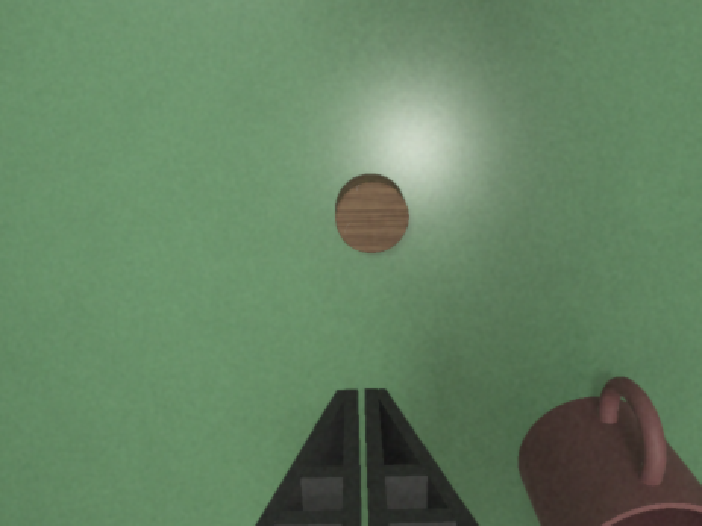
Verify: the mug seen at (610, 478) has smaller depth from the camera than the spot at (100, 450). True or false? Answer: true
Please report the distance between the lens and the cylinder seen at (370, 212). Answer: I'd say 0.296m.
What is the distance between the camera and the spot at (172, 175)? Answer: Its depth is about 0.307m.
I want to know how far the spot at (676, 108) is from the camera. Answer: Estimated at 0.302m.
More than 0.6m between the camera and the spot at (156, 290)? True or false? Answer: false
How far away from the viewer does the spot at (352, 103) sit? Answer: Around 0.297m.
